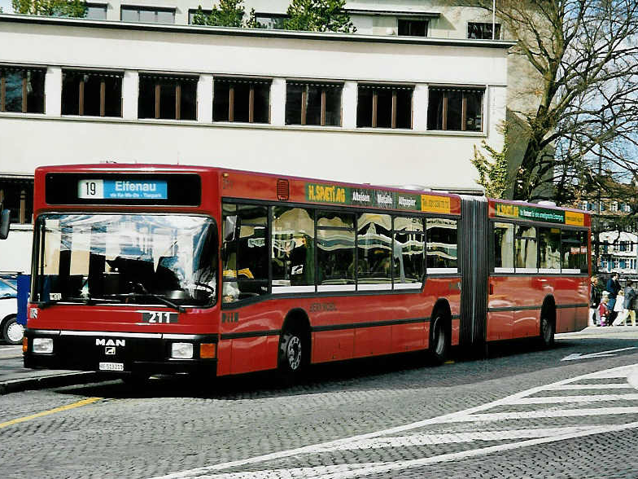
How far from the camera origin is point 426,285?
18972 millimetres

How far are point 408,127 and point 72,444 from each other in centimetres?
2987

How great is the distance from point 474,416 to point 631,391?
3886 mm

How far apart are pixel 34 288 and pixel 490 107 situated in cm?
2744

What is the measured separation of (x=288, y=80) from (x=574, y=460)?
29984 mm

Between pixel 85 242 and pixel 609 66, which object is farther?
pixel 609 66

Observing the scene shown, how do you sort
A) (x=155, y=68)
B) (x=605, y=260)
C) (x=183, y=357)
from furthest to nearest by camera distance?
(x=605, y=260)
(x=155, y=68)
(x=183, y=357)

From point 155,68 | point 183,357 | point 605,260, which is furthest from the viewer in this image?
point 605,260

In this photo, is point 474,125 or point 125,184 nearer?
point 125,184

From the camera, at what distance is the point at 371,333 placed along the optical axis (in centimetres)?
1706

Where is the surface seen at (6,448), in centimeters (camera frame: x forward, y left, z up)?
(941, 260, -174)

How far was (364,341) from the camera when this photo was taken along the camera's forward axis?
1688cm

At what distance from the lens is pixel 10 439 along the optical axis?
992cm

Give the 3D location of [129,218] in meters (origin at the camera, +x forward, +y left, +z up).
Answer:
(13.32, 2.23, 0.24)

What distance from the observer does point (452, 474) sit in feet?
27.0

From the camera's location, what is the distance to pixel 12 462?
8.70 metres

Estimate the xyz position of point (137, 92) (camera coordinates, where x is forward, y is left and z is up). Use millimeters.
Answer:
(36973, 5924, 4805)

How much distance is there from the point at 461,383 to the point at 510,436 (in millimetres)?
5417

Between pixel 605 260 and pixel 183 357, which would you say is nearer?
pixel 183 357

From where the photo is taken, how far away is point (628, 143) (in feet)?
134

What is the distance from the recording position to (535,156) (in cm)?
4111

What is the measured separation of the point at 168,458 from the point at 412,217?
10438mm

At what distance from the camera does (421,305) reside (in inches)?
738
